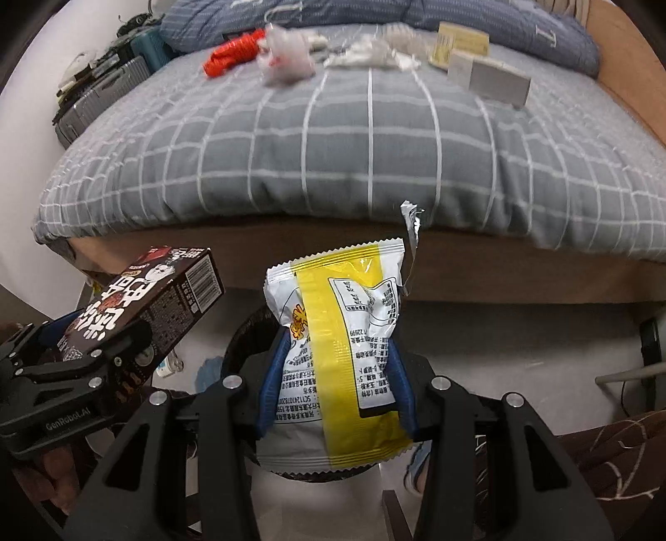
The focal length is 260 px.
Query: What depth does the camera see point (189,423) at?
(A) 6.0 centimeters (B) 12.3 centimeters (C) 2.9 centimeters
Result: (A) 6.0 centimeters
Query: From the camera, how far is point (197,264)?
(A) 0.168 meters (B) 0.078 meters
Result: (A) 0.168 meters
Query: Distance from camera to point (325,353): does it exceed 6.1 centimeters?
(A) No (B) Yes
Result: (B) Yes
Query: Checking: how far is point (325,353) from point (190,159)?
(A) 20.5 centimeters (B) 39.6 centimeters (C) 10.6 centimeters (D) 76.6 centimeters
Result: (A) 20.5 centimeters
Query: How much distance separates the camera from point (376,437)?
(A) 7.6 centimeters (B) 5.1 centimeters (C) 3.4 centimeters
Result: (A) 7.6 centimeters
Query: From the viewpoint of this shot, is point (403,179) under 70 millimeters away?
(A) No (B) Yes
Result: (A) No
